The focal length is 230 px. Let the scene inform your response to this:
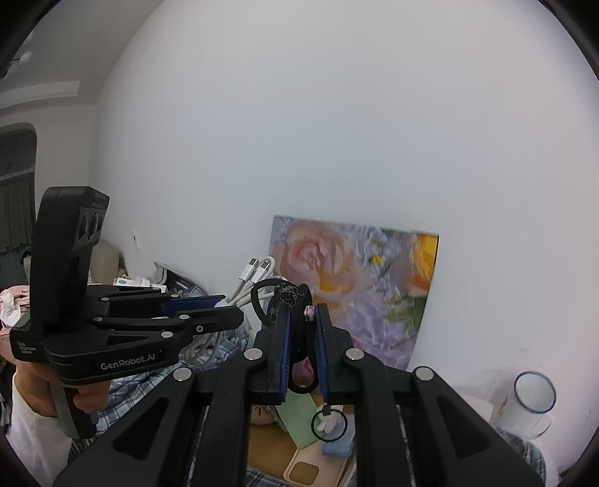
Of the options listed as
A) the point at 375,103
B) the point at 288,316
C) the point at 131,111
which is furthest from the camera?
the point at 131,111

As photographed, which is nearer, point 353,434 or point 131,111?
point 353,434

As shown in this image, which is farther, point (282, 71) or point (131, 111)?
point (131, 111)

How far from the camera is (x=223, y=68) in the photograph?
441mm

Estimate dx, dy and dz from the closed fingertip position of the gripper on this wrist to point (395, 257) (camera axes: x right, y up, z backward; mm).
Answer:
(136, 26, -180)

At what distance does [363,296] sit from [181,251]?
564 mm

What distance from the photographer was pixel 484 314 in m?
0.28

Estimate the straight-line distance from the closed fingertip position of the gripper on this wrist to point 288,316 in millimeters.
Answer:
27

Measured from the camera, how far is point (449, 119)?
252mm

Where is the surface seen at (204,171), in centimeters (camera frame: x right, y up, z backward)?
(-24.6, 20.2, -53.2)

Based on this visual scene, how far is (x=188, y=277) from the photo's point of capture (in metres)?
0.65

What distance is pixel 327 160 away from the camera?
0.37 metres

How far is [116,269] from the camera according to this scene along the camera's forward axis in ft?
3.34

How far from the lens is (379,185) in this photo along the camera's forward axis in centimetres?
33.3

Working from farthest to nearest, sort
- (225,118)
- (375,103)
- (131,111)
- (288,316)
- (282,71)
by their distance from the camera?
(131,111) → (225,118) → (282,71) → (375,103) → (288,316)

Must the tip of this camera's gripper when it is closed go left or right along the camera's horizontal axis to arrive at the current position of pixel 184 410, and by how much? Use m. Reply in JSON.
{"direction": "left", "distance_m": 0.034}

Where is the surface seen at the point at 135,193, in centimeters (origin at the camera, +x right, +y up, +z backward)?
(-70.6, 24.5, -78.5)

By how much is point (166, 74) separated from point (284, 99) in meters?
0.64

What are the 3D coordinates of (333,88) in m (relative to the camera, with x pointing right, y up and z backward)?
(0.060, 0.287, -0.332)

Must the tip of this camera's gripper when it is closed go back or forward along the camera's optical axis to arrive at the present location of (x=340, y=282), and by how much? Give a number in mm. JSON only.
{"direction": "forward", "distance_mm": 228}

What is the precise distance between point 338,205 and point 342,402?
338mm

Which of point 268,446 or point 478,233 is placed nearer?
point 268,446

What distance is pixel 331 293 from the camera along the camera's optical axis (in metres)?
0.37

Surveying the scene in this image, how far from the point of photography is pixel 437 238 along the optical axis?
0.911ft

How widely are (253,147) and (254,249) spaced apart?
0.22 m

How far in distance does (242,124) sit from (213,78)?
0.22 metres

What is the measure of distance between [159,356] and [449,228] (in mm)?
366
